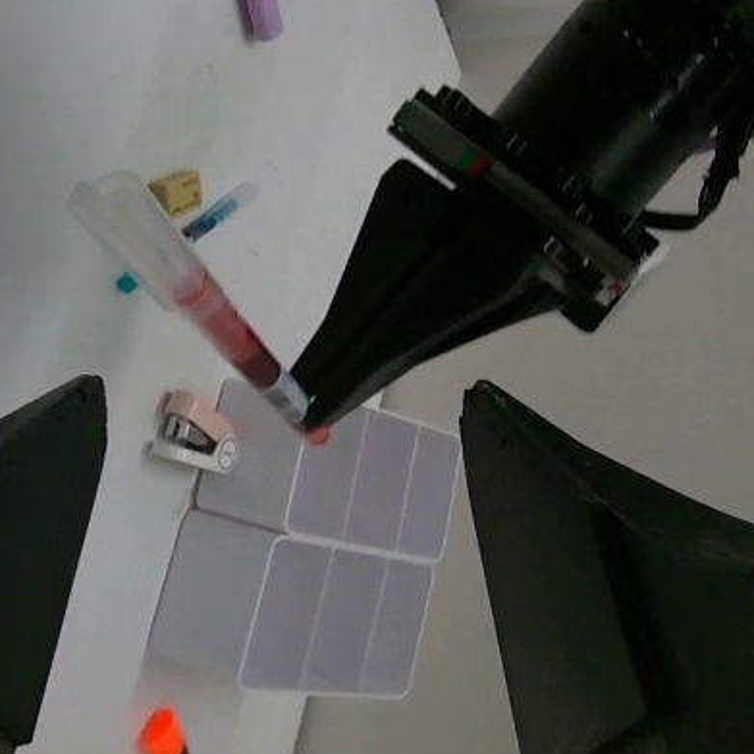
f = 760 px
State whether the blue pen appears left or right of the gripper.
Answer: left
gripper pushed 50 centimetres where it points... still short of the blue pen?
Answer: no
